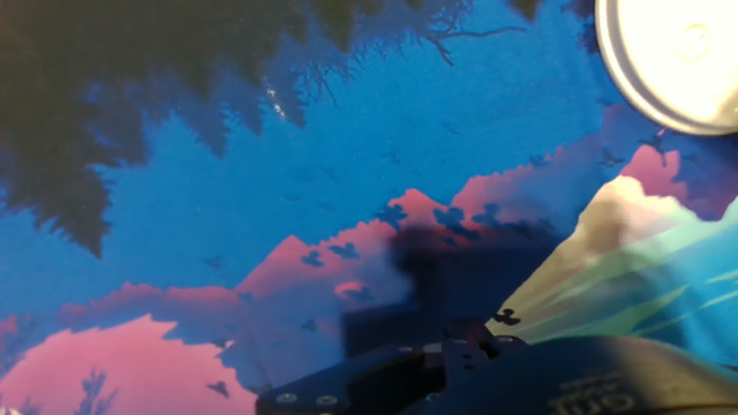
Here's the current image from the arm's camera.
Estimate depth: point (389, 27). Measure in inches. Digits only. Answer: 11.7
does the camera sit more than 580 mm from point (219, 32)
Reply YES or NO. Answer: NO
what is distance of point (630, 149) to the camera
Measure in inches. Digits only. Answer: 12.4
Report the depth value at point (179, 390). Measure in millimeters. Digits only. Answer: 307
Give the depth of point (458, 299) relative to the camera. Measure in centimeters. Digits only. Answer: 31.6
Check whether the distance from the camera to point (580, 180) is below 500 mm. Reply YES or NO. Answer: YES
